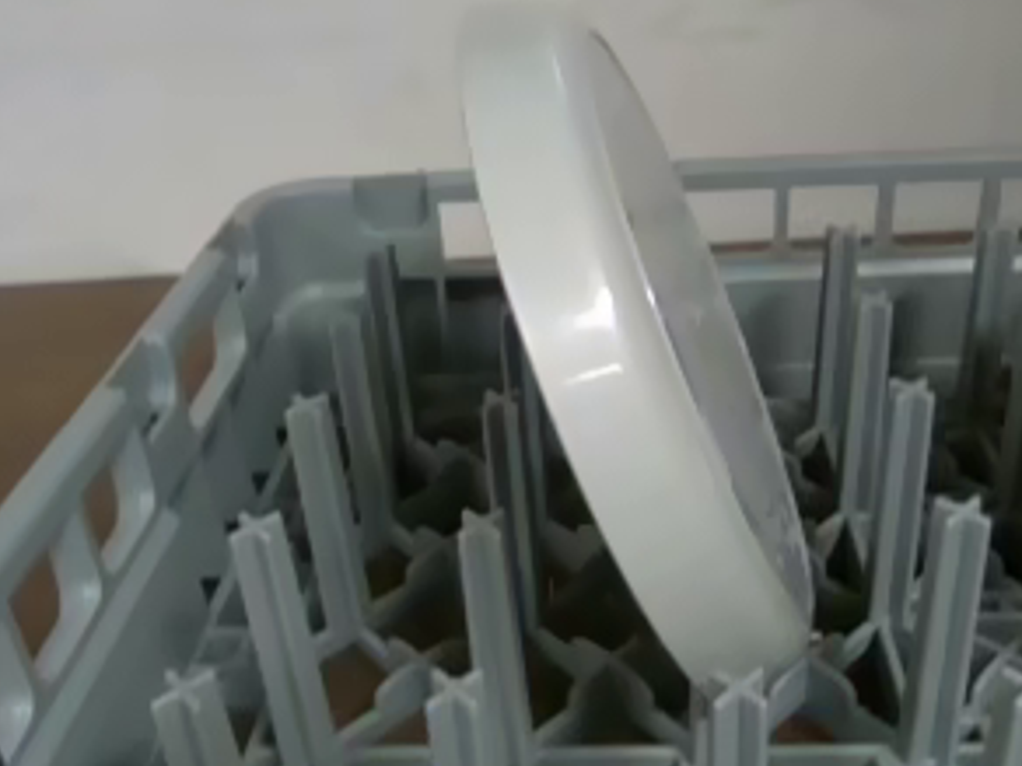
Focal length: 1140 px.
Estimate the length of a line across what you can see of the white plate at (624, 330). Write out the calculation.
Physical span ≈ 14.9 cm
Edge pixels: (512, 13), (755, 669)
Span in pixels = sqrt((755 - 512)^2 + (669 - 13)^2) = 700 px
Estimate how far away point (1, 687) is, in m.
0.256
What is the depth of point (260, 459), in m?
0.421
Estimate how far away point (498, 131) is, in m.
0.226
